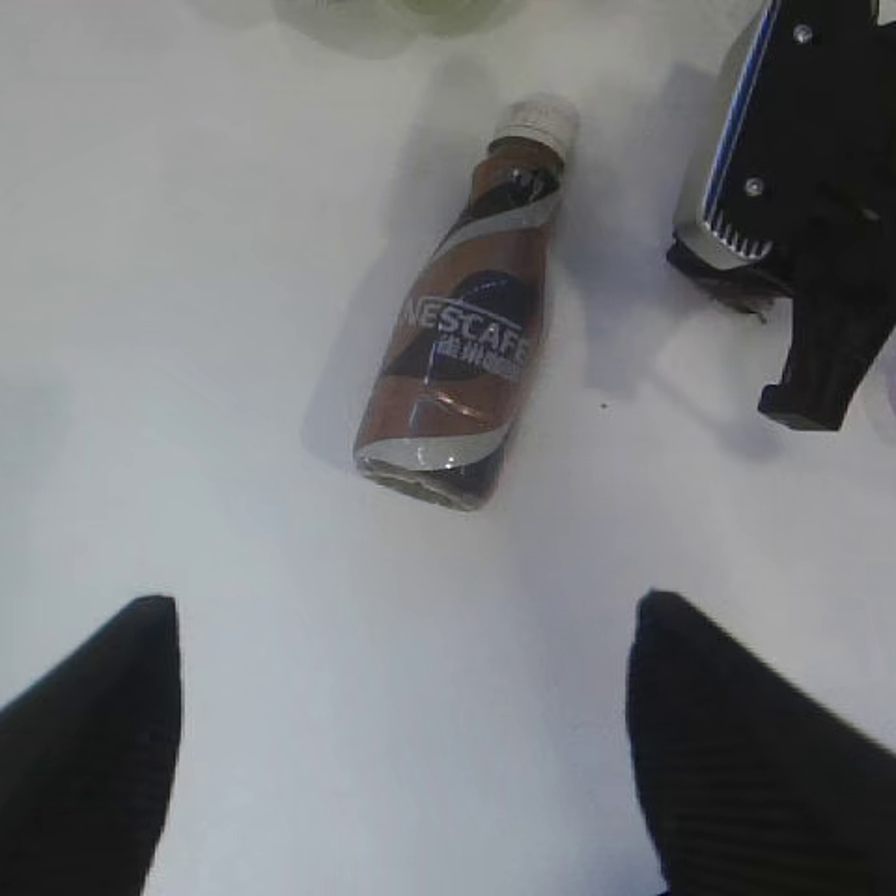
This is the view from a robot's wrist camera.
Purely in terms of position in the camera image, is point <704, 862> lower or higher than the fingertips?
lower
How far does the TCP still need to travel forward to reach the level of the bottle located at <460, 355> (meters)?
approx. 0.225m
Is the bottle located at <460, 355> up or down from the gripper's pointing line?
down
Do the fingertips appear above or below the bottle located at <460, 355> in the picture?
below
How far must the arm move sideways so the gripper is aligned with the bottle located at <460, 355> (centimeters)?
right: 2.2cm
